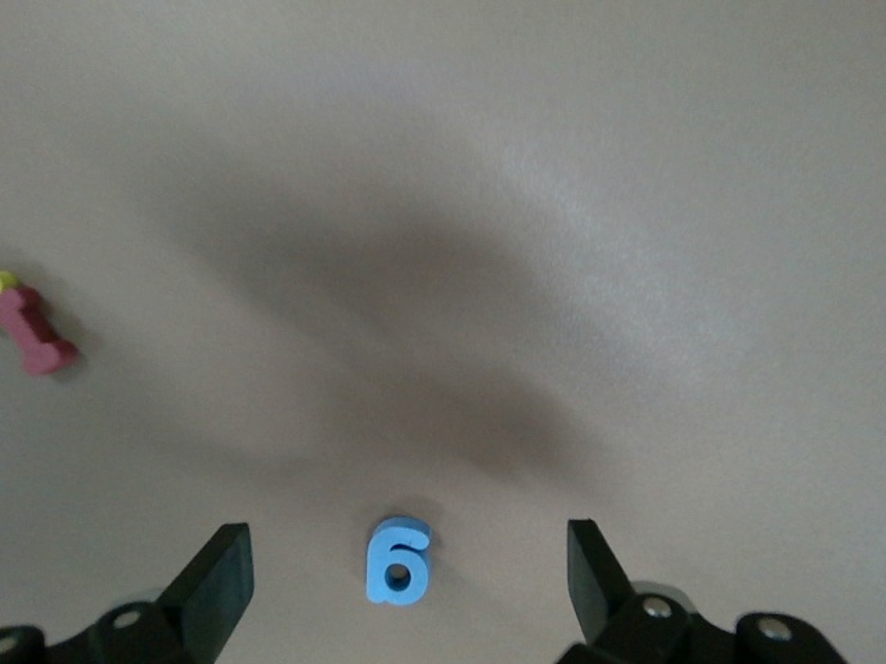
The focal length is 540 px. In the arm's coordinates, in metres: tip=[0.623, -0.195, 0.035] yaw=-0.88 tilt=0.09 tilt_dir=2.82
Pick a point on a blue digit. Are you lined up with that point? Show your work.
Blue digit: at (398, 563)
Where the gripper would land: (423, 476)
Gap right in the picture ≈ -0.011 m
Gap up in the picture ≈ -0.035 m
Picture right, in the arm's axes = (cos(yaw), sin(yaw)) = (cos(-0.88), sin(-0.88)) = (0.637, -0.771)
Picture up, in the arm's axes = (-sin(yaw), cos(yaw)) = (0.771, 0.637)
Move = gap right · picture right + gap up · picture up = -0.011 · (0.637, -0.771) + (-0.035) · (0.771, 0.637) = (-0.034, -0.014) m
Goal = tip + move = (0.623, -0.195) + (-0.034, -0.014) = (0.589, -0.209) m
Length of the move = √((-0.034)² + (-0.014)²) = 0.037 m
Lined up (within 0.02 m)? 0.037 ≥ 0.02, so no
